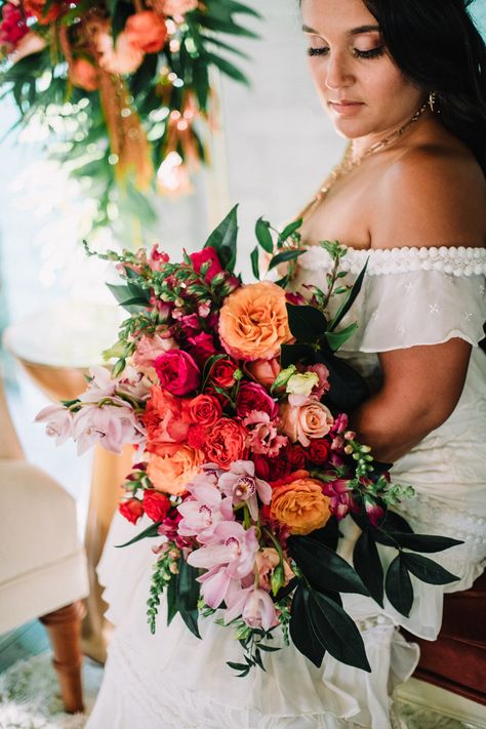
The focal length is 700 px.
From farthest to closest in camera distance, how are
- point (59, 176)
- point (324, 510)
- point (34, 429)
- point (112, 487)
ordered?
point (34, 429)
point (59, 176)
point (112, 487)
point (324, 510)

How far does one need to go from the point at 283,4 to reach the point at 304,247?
2.99ft

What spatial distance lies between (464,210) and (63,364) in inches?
43.0

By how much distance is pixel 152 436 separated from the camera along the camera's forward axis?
1.08m

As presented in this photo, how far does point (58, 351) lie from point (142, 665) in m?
0.94

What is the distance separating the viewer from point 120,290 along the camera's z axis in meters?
1.20

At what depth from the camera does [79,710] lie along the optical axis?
169 centimetres

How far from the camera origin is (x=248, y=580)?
1.01 metres

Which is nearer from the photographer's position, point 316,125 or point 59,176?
point 316,125

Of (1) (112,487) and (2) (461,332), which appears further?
(1) (112,487)

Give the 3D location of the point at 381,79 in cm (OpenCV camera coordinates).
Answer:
(23, -47, 116)

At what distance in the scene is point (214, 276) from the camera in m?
1.10

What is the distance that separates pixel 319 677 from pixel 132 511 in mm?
437

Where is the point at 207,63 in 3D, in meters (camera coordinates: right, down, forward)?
(-0.10, -0.83, 1.94)

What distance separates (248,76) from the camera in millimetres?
2072

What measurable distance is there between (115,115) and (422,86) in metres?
1.06

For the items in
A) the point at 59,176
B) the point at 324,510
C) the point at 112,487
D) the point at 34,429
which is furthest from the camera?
the point at 34,429

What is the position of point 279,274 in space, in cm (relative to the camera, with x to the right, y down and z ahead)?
(7, -18, 144)

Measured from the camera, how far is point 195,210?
2.85 m

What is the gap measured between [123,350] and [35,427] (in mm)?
2163

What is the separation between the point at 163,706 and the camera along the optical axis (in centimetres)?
122

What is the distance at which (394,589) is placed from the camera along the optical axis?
1112 millimetres

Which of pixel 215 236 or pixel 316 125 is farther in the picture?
pixel 316 125
